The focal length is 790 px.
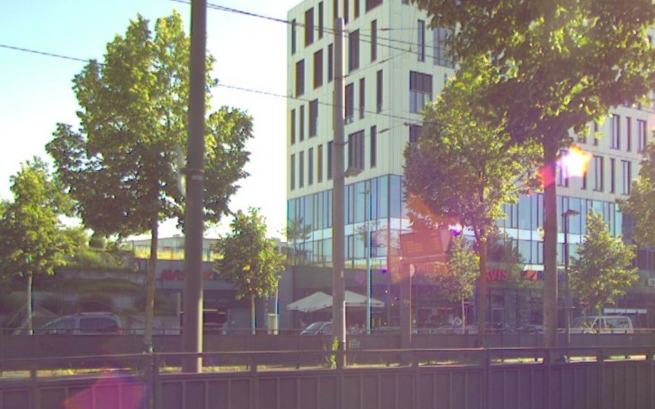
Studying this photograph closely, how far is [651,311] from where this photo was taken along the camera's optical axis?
2609 inches

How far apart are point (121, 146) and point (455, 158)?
1036cm

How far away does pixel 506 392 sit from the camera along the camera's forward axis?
6.50 m

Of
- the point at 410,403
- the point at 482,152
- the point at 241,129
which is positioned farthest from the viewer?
the point at 482,152

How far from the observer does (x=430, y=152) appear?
21109 mm

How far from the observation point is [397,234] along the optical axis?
2158cm

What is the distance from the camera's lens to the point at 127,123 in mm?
15815

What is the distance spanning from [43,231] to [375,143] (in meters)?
30.9

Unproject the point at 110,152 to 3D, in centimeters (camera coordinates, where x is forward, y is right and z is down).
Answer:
(1539, -420, -94)

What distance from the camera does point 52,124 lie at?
1593 centimetres

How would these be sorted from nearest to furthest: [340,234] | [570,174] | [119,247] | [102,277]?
[340,234], [102,277], [119,247], [570,174]

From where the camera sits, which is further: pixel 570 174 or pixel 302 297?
pixel 570 174

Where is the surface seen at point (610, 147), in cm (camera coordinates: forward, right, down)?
(6509, 2268, -423)

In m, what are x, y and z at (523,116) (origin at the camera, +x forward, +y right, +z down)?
(7.63, 1.84, -0.78)

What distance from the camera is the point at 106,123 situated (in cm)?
1568

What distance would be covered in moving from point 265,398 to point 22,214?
23368 millimetres

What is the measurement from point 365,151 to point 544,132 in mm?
47182

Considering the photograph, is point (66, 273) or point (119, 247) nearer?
point (66, 273)

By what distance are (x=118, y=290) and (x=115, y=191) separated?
33801 millimetres

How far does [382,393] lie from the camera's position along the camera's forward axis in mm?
5833

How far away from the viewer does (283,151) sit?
6428 cm

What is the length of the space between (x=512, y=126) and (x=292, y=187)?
55.0 metres

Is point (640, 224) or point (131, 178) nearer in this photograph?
point (131, 178)
